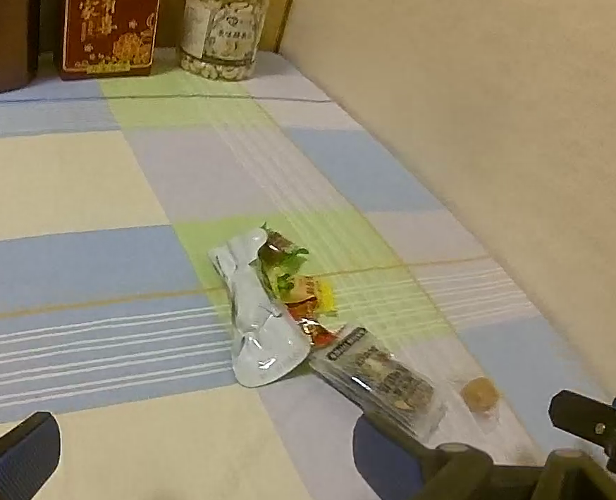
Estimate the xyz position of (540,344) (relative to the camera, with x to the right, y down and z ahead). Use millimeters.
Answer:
(205, 76, 422)

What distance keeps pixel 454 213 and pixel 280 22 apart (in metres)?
0.396

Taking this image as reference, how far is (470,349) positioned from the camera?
1.271 feet

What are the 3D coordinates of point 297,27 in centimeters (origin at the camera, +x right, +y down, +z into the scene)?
(-0.4, -32.1, 71.7)

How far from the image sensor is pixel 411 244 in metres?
0.469

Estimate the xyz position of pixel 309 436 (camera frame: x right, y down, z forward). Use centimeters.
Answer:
(0.3, 10.6, 28.7)

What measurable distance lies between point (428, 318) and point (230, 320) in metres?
0.158

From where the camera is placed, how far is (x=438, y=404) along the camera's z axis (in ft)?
1.024

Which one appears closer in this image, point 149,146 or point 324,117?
point 149,146

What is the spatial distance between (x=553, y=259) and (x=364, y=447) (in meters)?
0.389

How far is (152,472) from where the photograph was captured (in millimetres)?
240

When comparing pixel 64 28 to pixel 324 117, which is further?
pixel 324 117

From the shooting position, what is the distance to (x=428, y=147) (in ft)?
1.836

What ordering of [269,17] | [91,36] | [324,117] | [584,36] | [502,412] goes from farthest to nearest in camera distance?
[269,17] → [324,117] → [91,36] → [584,36] → [502,412]

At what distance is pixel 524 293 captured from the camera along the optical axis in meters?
0.478

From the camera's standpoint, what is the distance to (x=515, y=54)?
44.9cm

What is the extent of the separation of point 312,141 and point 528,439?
369 mm

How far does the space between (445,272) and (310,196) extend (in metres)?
0.138

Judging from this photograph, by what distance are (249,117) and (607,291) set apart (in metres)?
0.400

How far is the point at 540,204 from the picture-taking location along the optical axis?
1.491 feet

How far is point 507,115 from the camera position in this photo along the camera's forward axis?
471mm

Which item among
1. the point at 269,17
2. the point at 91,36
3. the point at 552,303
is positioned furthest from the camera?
the point at 269,17

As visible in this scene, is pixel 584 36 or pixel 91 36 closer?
pixel 584 36
